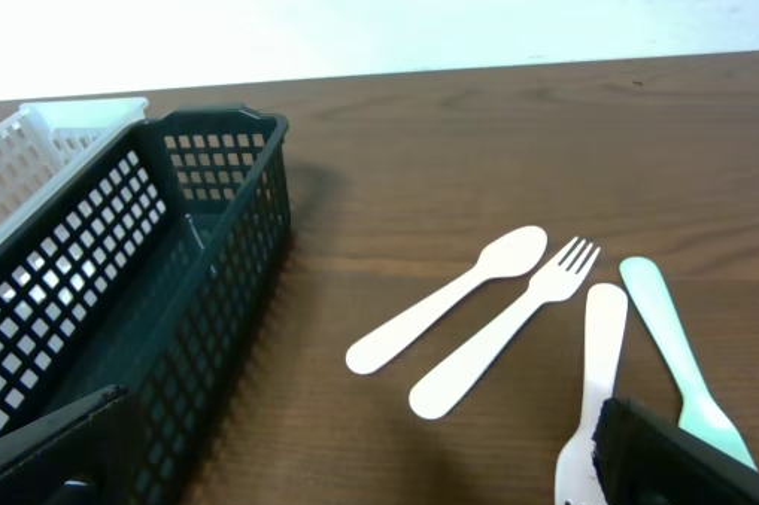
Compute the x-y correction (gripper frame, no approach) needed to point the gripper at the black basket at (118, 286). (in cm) The gripper should go 17.4 centimetres to the left and 9.0 centimetres down.
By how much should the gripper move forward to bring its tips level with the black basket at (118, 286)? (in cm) Estimated 22.3 centimetres.
